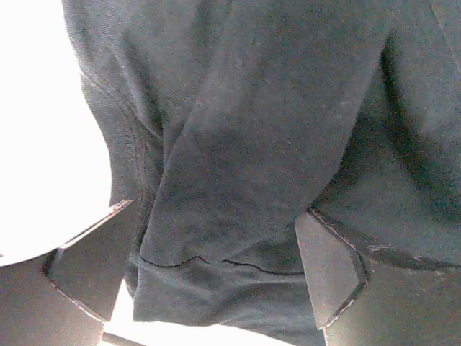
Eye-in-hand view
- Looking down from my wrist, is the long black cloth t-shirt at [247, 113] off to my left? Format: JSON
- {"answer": false}
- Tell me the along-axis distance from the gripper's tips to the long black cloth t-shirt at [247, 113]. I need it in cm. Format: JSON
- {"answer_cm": 1}
